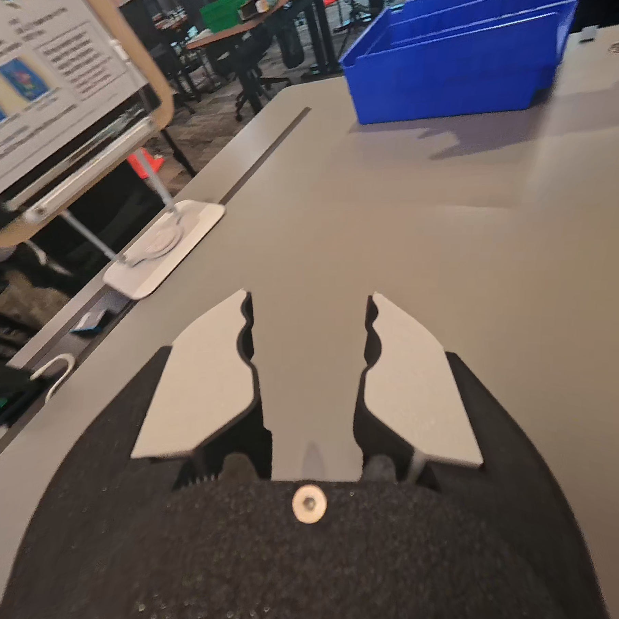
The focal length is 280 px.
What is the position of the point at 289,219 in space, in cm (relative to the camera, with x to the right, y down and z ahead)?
(-3.1, -14.0, 43.4)

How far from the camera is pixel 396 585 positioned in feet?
0.13

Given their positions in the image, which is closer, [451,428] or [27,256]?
[451,428]

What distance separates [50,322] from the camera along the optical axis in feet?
1.63

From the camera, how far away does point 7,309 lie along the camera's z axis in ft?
7.59

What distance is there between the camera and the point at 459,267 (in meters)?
0.29

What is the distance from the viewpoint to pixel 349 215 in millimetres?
393

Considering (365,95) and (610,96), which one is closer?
(610,96)

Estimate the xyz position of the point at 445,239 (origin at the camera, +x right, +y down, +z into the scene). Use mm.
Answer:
(157, -80, 314)

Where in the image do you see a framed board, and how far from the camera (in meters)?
(55,93), 0.336 meters

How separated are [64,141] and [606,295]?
0.60m

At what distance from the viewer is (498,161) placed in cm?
35.5

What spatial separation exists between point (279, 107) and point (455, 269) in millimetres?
673

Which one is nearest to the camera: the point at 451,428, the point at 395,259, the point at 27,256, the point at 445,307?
the point at 451,428

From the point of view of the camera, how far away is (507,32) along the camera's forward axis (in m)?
0.33

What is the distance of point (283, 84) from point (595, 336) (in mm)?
3837

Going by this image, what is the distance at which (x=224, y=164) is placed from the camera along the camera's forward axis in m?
0.63

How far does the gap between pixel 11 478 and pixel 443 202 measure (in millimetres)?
624

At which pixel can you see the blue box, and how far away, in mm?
(453, 72), 390 mm
